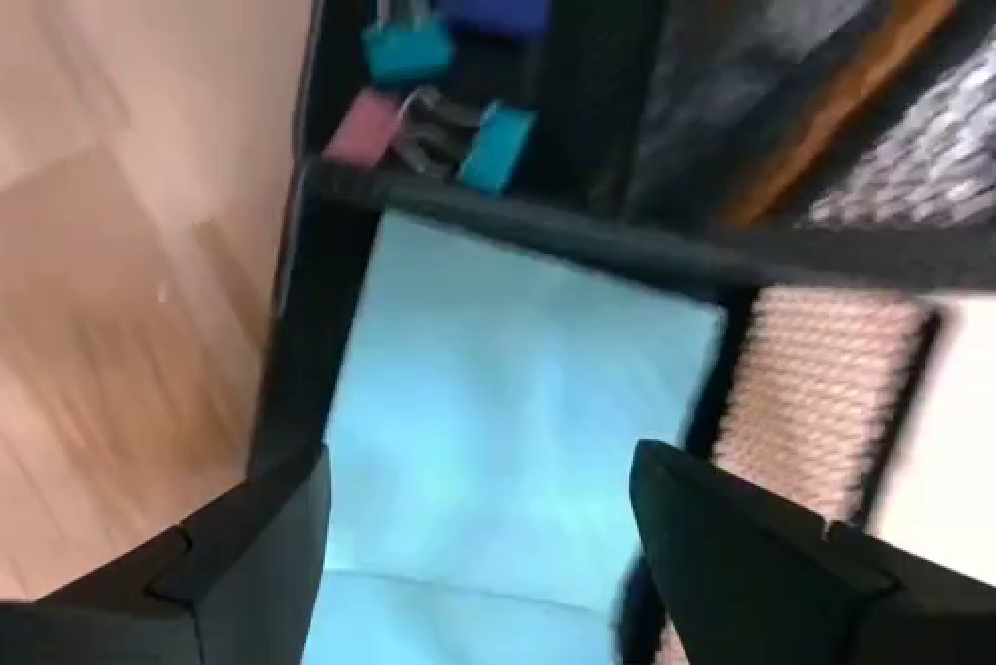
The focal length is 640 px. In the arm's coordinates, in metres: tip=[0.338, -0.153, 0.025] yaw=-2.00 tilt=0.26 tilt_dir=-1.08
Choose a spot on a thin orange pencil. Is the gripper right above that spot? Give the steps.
Thin orange pencil: pixel (838, 112)
Where the gripper would land: (459, 427)
Gap right in the image: about 0.084 m
Gap up in the image: about 0.067 m
Image right, in the arm's axes = (cos(yaw), sin(yaw)) = (cos(-2.00), sin(-2.00)) = (-0.416, -0.909)
Image up, in the arm's axes = (-sin(yaw), cos(yaw)) = (0.909, -0.416)
Move = gap right * image right + gap up * image up = 0.084 * (-0.416, -0.909) + 0.067 * (0.909, -0.416) = (0.026, -0.104) m
Goal = tip + move = (0.338, -0.153) + (0.026, -0.104) = (0.364, -0.257) m
Length of the move = sqrt(0.026^2 + (-0.104)^2) = 0.107 m
Lined up (within 0.02 m)? 0.107 >= 0.02, so no
